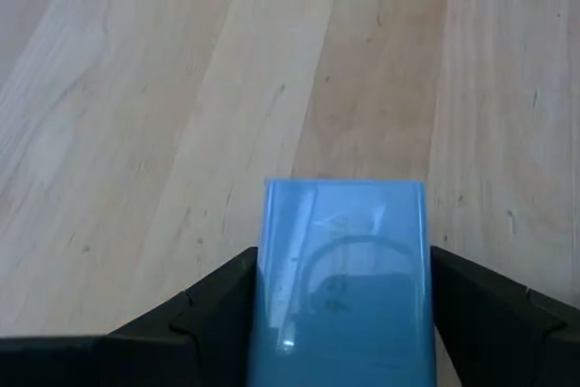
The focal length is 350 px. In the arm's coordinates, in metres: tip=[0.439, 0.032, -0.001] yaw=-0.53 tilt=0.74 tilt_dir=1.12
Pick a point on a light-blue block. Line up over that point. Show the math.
Light-blue block: pixel (343, 332)
Where the gripper would land: (341, 258)
Gap right in the image ~ 0.000 m
Gap up in the image ~ -0.022 m
Image right, in the arm's axes = (cos(yaw), sin(yaw)) = (cos(-0.53), sin(-0.53)) = (0.863, -0.506)
Image up, in the arm's axes = (-sin(yaw), cos(yaw)) = (0.506, 0.863)
Move = gap right * image right + gap up * image up = 0.000 * (0.863, -0.506) + (-0.022) * (0.506, 0.863) = (-0.011, -0.019) m
New position = tip + move = (0.439, 0.032) + (-0.011, -0.019) = (0.428, 0.013) m
Length of the move = sqrt((-0.011)**2 + (-0.019)**2) = 0.022 m
Already lined up (within 0.02 m)? 0.022 >= 0.02, so no
